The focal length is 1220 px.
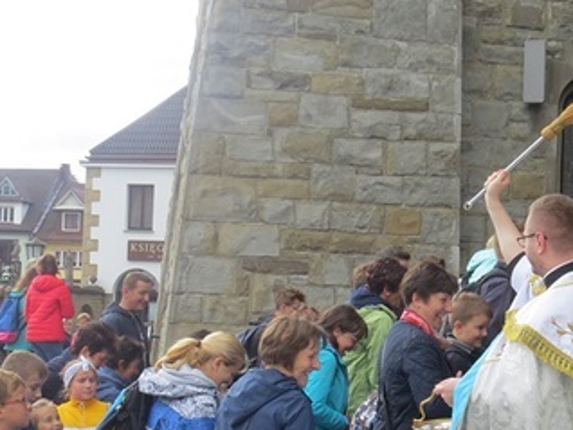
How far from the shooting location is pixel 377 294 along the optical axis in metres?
6.87

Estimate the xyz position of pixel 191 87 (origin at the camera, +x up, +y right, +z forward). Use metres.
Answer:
(1.28, -0.94, 12.41)

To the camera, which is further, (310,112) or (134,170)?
(134,170)

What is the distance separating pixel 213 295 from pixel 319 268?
1.00m

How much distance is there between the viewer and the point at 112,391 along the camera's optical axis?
22.9 feet

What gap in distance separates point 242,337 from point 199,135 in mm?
3604

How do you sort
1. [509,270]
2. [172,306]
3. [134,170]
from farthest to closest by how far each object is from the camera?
[134,170]
[172,306]
[509,270]

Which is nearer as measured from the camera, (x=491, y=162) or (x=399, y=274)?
(x=399, y=274)

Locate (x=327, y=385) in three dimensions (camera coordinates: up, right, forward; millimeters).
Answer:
(-869, 205, 6148)

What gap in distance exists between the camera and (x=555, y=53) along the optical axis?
11715mm

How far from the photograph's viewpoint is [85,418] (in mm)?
6774

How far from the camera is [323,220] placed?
11.2 metres

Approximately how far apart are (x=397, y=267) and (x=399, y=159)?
4650mm

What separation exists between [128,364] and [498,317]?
2.32m

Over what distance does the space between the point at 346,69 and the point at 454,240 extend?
1.87 meters

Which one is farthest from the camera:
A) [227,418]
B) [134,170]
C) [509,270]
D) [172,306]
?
[134,170]

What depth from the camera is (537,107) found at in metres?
11.7

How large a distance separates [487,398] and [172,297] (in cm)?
727

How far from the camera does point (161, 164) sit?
189 feet

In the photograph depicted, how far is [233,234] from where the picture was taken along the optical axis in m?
11.1

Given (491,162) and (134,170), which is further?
(134,170)

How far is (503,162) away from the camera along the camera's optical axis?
1166 centimetres

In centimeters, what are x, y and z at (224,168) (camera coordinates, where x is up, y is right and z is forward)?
(42, -56, 1116)
